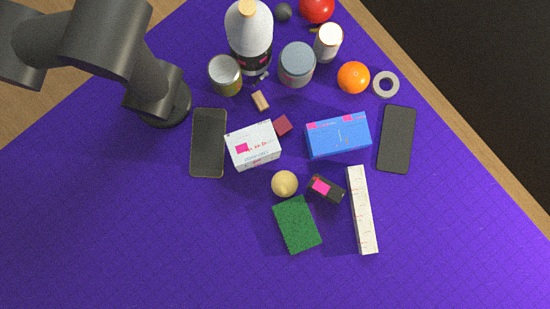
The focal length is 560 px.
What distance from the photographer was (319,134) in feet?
3.815

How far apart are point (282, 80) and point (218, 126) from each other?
17.0 centimetres

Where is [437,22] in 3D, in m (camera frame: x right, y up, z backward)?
(0.467, 0.379, -1.615)

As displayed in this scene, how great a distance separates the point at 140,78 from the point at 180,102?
323 mm

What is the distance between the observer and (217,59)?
112.2 cm

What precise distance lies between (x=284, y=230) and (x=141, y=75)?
0.485 m

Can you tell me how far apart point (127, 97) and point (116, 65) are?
0.368 m

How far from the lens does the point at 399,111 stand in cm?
123.4

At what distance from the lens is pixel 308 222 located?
1.190 metres

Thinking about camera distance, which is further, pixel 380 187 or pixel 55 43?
pixel 380 187

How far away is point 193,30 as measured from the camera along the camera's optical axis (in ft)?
4.105

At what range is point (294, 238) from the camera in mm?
1186

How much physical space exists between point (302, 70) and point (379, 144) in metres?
0.246

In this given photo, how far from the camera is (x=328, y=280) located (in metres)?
1.205

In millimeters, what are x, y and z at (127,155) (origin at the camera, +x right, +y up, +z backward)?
(-319, -2, -1223)

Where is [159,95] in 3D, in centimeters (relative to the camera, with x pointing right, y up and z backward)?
(-21.1, 10.9, -103.4)

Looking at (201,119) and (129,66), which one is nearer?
(129,66)

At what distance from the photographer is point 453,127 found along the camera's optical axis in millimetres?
1941

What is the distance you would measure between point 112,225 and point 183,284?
19.6 cm

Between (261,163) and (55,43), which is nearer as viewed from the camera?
(55,43)

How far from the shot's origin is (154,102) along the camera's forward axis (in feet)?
3.466
